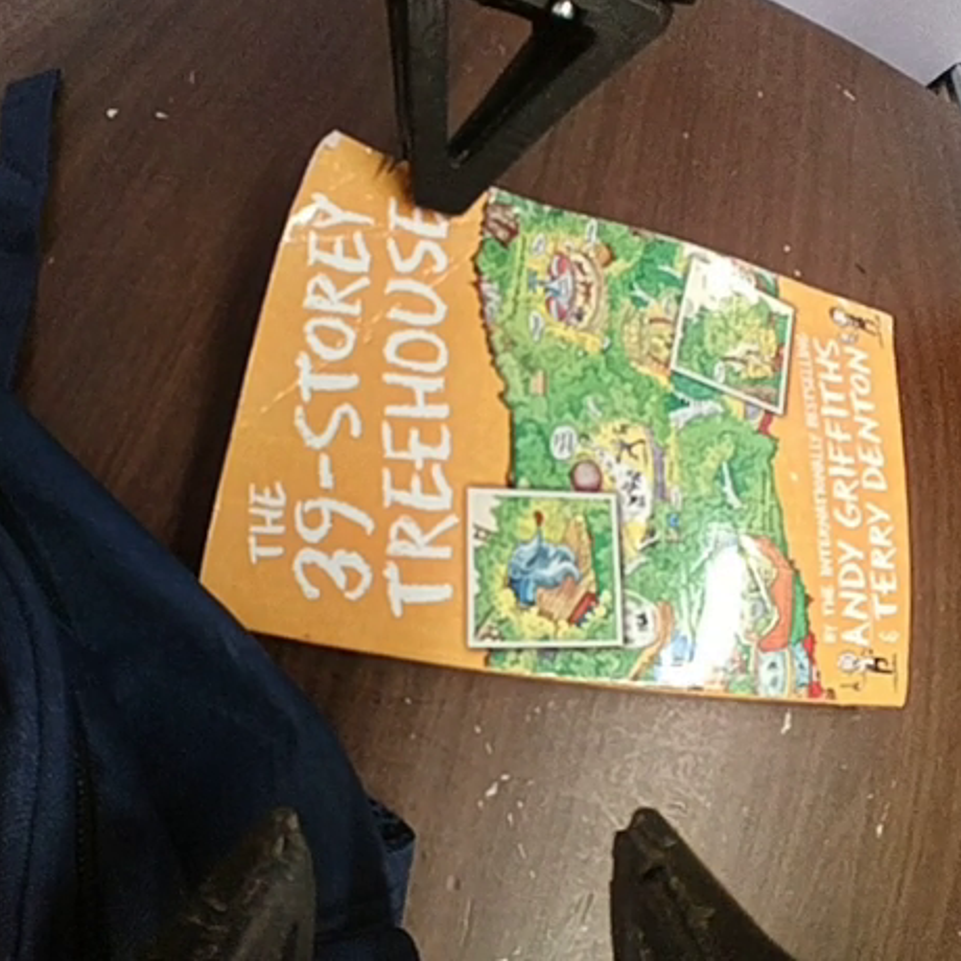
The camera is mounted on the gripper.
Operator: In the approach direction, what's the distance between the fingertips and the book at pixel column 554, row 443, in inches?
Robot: 4.0in
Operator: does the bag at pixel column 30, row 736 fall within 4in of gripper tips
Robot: yes
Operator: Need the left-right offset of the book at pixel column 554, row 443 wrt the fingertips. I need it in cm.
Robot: right by 2.3cm
